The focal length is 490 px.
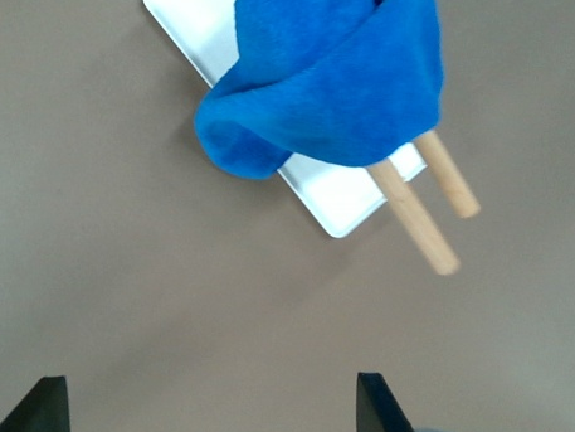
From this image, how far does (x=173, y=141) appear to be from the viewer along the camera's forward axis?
1.177 feet

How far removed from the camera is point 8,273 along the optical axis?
347mm

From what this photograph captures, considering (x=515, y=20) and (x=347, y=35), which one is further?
(x=515, y=20)

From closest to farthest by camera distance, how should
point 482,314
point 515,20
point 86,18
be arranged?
1. point 86,18
2. point 515,20
3. point 482,314

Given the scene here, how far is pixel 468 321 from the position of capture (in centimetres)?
47.1

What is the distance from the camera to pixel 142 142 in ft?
1.157

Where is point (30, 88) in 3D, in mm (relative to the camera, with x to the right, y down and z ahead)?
(-180, -89, 323)

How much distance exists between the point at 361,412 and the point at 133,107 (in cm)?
27.6

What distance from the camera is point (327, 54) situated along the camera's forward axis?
9.17 inches

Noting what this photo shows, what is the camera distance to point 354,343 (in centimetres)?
44.2

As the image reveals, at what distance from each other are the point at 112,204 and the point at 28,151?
70 millimetres

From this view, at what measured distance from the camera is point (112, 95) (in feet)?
1.113

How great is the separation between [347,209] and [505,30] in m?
0.198

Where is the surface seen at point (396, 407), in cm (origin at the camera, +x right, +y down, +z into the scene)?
(2.8, 5.0, 13.2)

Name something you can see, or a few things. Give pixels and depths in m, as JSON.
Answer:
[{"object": "rack", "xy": [430, 233], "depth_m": 0.286}, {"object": "towel", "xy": [330, 81], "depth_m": 0.234}]

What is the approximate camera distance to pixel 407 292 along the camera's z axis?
1.460 feet

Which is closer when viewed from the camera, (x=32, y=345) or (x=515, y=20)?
(x=32, y=345)

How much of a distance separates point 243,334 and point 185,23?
25.0 centimetres
